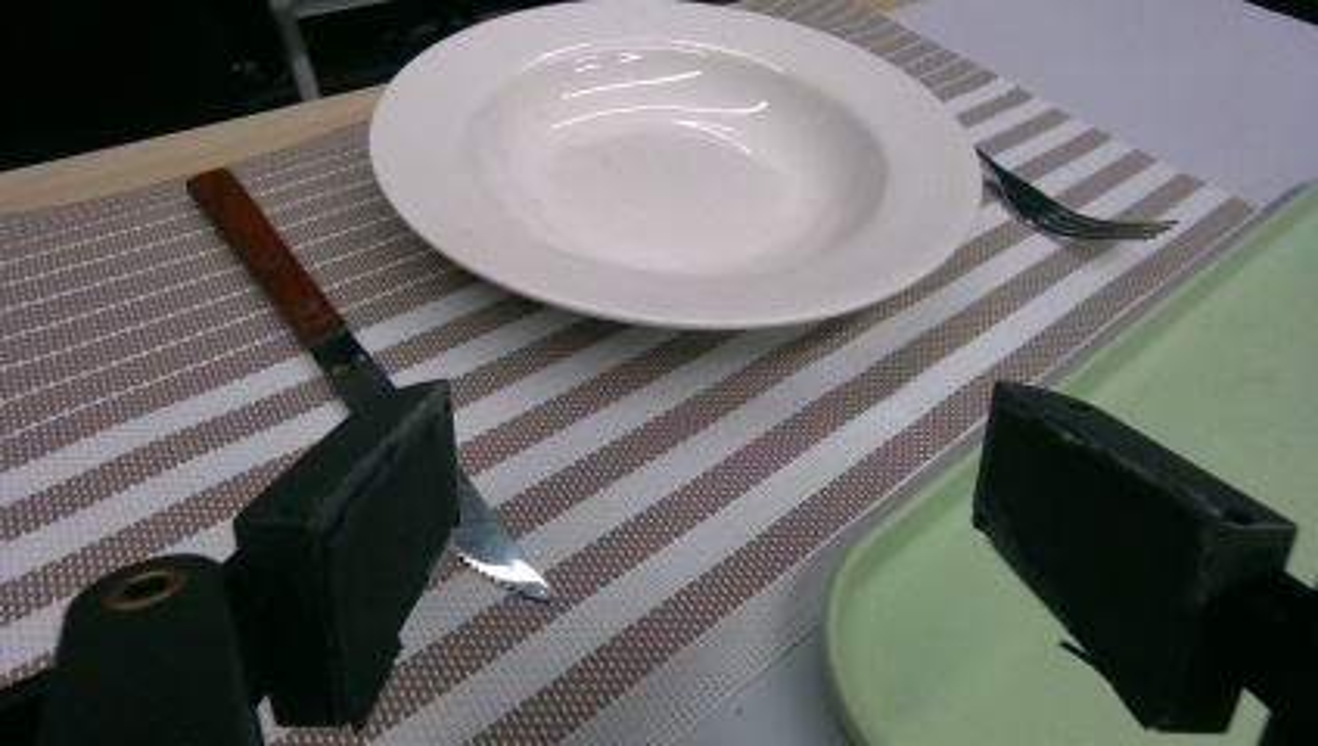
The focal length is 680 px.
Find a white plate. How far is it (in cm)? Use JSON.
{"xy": [669, 163], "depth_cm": 26.9}
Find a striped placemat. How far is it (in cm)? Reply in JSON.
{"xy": [685, 458], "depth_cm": 18.7}
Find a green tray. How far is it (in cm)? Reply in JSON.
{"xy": [952, 676], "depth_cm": 15.3}
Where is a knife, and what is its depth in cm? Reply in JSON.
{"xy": [486, 548], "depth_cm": 16.5}
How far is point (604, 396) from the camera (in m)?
0.200
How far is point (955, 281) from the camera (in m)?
0.247
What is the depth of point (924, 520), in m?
0.173
